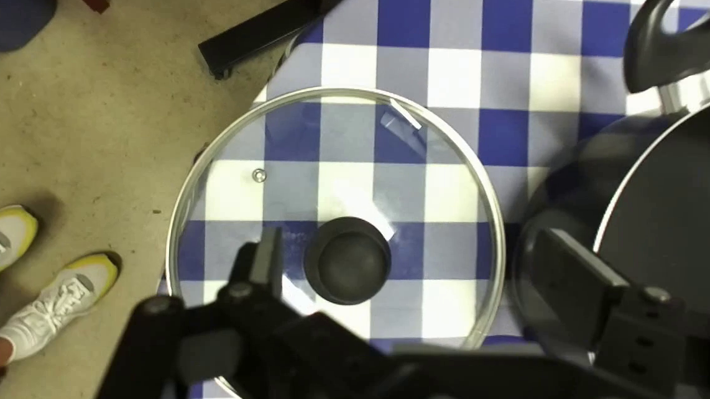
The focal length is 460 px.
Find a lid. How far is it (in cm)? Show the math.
Location: (340, 166)
Edges: (188, 176), (504, 246)
Size in pixels = sqrt((504 - 188)^2 + (246 - 176)^2) = 324 px
True size ≈ 23.6 cm
Depth = focal length * true size / size in pixels = 460 * 23.6 / 324 = 33.5 cm
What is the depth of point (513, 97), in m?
0.348
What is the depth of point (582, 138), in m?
0.350
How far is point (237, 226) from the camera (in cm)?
34.1
